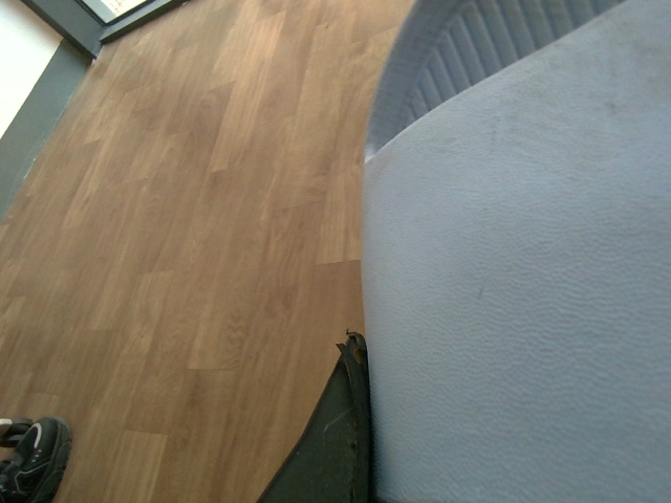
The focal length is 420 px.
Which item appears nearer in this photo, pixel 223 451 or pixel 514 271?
pixel 514 271

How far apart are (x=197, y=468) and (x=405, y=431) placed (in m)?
0.630

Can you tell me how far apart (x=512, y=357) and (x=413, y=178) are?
0.112ft

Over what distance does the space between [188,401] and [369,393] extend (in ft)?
2.199

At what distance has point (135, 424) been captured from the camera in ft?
2.315

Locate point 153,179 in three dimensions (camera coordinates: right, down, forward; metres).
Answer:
(-0.588, -0.252, 1.349)

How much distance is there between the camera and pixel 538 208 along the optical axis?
2.40 inches

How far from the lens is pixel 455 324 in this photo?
65mm

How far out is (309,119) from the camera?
33.34 inches

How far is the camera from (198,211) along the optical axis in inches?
35.34

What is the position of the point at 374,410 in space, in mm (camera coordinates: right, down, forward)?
(7, 28, 76)

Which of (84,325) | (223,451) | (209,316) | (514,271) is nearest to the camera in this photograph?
(514,271)

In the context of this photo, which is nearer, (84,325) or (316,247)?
(316,247)

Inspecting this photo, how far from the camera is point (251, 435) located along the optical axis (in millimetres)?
578

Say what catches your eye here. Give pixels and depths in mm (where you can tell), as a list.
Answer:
- dark shoe (31, 462)
- held slide (513, 294): 61 mm

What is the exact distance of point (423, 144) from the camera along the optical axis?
75mm

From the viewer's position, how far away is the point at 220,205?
34.12 inches

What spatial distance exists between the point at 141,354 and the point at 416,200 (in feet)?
2.713
